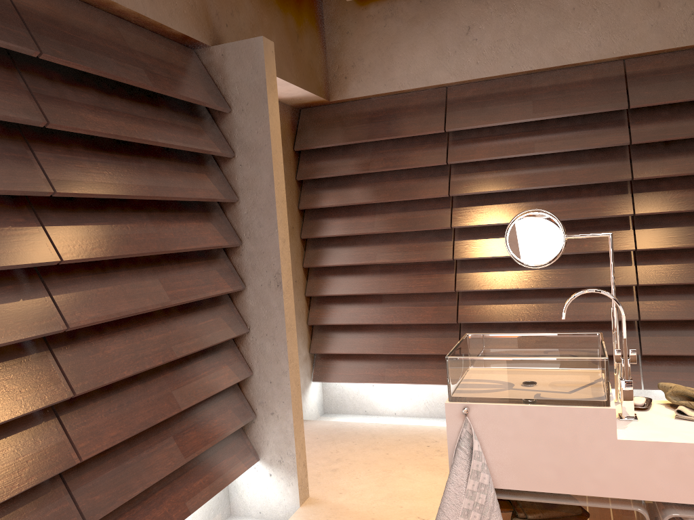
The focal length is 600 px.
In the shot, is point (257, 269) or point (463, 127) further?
point (463, 127)

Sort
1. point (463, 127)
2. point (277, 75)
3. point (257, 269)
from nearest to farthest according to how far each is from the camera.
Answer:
point (257, 269) → point (277, 75) → point (463, 127)

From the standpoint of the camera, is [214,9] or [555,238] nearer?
[555,238]

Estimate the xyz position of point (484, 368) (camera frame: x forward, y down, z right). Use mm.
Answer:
(1597, 289, 365)

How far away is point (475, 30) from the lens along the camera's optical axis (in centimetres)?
350

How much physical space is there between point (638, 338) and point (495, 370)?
7.21ft

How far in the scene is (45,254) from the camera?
1.63 metres

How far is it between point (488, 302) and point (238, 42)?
6.66 feet

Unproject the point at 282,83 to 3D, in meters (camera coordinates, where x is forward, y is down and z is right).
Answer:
(3.30, -0.97, -0.35)

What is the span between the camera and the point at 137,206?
2106mm

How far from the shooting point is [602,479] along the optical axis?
4.95ft

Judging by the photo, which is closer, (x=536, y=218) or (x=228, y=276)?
(x=536, y=218)

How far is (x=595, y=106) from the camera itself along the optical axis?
3.24 m

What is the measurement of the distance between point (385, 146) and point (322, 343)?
1329 millimetres

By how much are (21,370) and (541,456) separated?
1383 mm

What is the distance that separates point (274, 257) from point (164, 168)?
592 mm

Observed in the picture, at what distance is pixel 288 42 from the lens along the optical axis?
3301 millimetres

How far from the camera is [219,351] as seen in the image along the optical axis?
2.51m

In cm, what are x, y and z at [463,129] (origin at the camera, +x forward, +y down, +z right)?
(359, -78, 70)

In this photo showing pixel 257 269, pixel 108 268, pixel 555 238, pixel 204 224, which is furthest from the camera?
pixel 257 269

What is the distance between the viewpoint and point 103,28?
202 centimetres

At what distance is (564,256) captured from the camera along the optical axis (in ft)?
11.2

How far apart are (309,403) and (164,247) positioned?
2098 millimetres
